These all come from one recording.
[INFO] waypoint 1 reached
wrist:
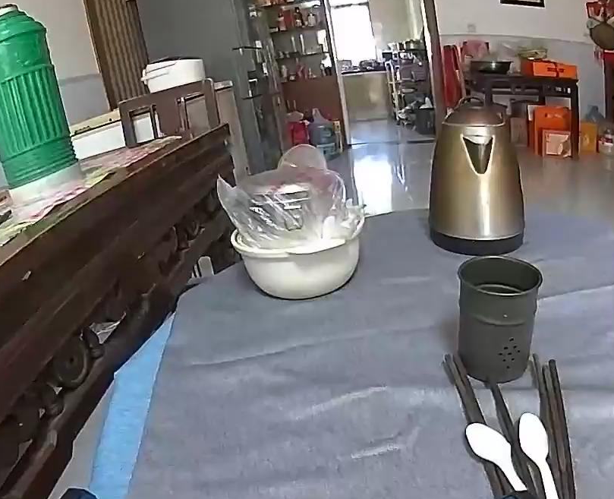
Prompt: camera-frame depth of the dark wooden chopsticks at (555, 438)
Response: 0.32 m

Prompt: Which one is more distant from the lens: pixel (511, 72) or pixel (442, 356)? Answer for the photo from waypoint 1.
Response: pixel (511, 72)

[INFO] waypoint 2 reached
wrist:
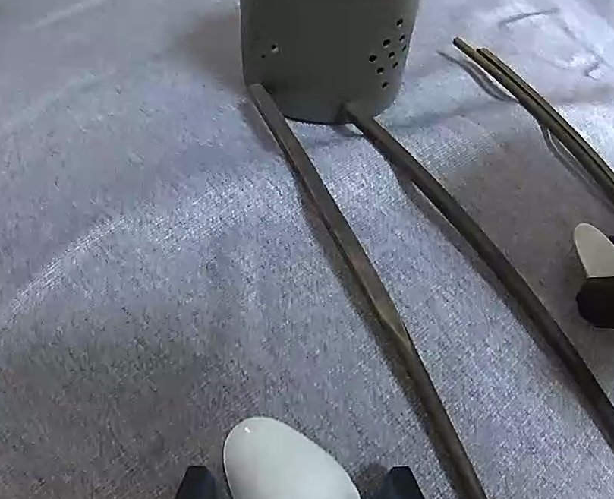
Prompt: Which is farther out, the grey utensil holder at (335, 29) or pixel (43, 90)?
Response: pixel (43, 90)

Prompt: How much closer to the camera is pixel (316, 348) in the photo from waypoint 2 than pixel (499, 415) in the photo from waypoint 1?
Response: 0.22 m

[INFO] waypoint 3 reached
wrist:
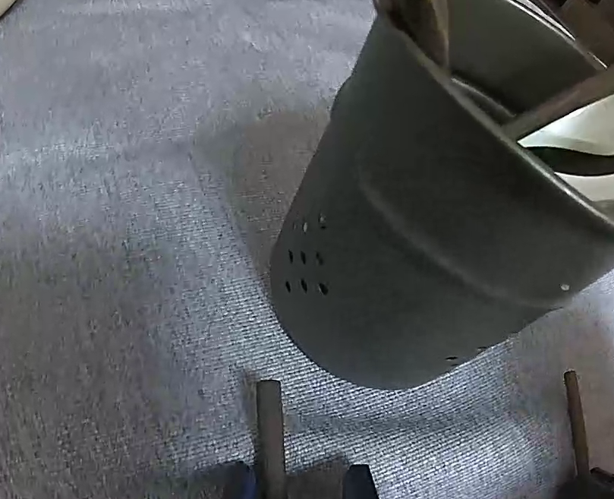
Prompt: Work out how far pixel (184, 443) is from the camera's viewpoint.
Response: 0.12 m

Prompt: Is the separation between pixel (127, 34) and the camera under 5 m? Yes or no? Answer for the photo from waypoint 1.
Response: yes

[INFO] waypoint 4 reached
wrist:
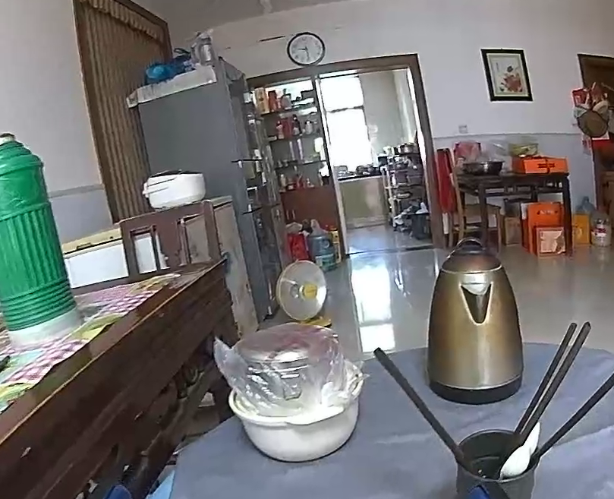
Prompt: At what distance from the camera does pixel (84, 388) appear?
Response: 0.46 m

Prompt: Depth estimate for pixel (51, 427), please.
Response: 0.39 m

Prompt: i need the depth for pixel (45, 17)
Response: 1.92 m

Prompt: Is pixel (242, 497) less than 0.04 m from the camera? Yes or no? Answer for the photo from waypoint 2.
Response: no

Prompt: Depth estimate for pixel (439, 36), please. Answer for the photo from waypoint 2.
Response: 0.25 m

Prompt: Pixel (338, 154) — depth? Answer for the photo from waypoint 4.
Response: 4.79 m

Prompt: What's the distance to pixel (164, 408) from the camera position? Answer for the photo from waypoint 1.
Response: 0.43 m

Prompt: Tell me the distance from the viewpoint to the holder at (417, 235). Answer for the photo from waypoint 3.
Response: 0.09 m

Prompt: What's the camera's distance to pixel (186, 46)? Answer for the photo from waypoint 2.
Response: 0.23 m

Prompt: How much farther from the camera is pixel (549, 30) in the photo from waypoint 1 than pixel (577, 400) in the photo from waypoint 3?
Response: 3.63 m

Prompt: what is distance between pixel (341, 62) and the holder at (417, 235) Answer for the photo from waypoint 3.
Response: 0.18 m

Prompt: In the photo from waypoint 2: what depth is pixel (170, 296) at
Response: 0.14 m

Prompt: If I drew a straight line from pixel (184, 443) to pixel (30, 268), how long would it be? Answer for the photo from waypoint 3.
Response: 0.07 m

